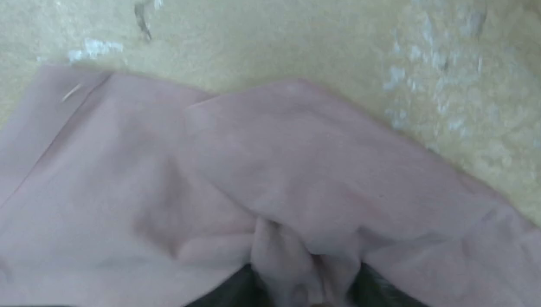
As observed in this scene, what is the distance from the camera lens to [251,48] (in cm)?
13.2

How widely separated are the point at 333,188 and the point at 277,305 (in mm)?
47

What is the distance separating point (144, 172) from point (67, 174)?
2.8 centimetres

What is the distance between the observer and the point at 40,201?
0.144m

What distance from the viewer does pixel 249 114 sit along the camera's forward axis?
0.436ft

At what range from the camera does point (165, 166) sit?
0.138 metres

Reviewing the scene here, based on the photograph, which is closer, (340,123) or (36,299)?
(340,123)

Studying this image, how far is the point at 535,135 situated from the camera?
0.129 m

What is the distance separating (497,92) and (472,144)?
0.066ft

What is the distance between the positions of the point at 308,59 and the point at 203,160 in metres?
0.051

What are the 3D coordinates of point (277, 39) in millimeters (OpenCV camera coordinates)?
(3, -38, 130)

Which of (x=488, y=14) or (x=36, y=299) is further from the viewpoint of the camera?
(x=36, y=299)

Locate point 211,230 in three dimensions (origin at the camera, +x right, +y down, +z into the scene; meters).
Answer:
(-0.021, 0.028, 0.140)

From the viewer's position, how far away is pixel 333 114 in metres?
0.130

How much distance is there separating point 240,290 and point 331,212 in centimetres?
4.3

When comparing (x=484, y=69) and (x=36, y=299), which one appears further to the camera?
(x=36, y=299)

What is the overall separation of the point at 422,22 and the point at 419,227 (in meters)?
0.071

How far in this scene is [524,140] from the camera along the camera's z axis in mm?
129

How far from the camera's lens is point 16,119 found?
14.4 cm

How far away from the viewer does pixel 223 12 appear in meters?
0.130

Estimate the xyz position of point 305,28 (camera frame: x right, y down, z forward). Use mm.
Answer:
(12, -42, 129)
